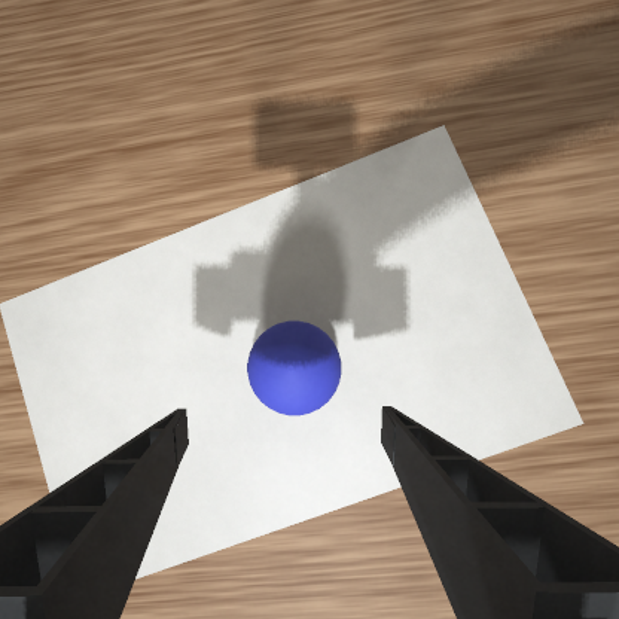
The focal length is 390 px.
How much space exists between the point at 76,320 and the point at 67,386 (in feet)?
0.15

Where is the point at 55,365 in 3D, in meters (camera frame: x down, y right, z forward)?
(0.041, -0.185, 0.268)

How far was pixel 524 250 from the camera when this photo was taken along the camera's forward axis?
0.899ft

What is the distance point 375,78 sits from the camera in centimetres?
29.4

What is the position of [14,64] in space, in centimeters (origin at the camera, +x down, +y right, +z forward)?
(-19.6, -23.9, 30.3)

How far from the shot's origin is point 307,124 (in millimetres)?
290

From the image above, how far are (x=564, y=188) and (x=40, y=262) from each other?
373 mm

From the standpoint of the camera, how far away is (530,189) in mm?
280

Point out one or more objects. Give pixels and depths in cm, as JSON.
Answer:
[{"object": "ball", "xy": [293, 368], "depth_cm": 20.9}]

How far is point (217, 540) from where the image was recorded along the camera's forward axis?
9.84 inches

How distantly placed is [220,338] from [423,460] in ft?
0.59

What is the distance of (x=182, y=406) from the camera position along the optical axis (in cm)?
26.3

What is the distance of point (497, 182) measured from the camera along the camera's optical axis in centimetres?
28.1

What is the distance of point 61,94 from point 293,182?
0.654ft

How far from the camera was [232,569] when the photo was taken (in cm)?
24.8
